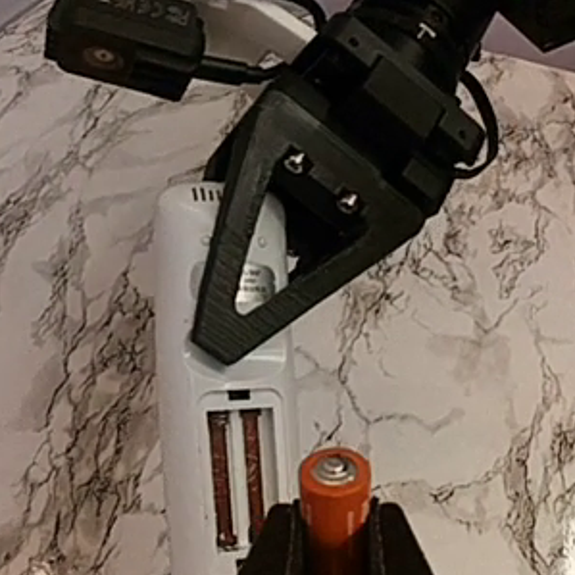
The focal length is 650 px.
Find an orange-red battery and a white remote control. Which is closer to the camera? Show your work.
Orange-red battery: at (335, 499), depth: about 8.1 cm
White remote control: at (185, 364), depth: about 18.9 cm
Comparison: 8.1 < 18.9
Closer: orange-red battery
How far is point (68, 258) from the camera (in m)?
0.421
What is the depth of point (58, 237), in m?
0.436
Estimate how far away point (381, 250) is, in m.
0.205
